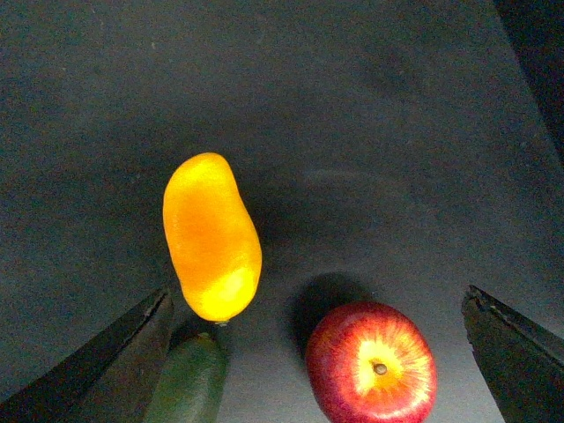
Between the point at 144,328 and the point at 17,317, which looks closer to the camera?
the point at 144,328

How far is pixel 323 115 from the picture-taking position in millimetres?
324

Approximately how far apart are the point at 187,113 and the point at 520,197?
1.017 feet

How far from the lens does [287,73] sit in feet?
1.098

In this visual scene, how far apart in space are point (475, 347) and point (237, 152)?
9.79 inches

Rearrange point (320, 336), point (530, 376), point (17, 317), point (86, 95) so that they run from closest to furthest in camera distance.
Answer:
point (530, 376) → point (320, 336) → point (17, 317) → point (86, 95)

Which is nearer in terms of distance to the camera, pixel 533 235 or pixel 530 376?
pixel 530 376

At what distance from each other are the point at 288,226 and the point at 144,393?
0.703 ft

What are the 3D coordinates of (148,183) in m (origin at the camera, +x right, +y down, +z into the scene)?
(-0.113, -0.027, 0.295)

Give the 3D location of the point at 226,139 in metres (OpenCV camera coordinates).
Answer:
(-0.050, -0.067, 0.311)

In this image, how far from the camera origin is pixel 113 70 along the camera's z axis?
32.4 centimetres

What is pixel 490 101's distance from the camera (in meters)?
0.341

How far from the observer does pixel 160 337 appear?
94mm

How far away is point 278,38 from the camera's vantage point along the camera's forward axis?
34.6 centimetres

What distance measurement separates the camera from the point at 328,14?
35.8cm

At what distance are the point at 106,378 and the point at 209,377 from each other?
0.520ft

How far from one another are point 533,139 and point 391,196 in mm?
157

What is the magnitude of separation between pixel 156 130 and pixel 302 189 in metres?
0.139

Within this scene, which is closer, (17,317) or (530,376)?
(530,376)

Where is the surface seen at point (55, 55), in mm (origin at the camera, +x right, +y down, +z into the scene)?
(-213, -150, 326)

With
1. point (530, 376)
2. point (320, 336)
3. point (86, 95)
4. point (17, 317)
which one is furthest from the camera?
point (86, 95)

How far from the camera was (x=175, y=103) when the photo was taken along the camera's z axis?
318 mm

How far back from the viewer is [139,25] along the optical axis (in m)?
0.341
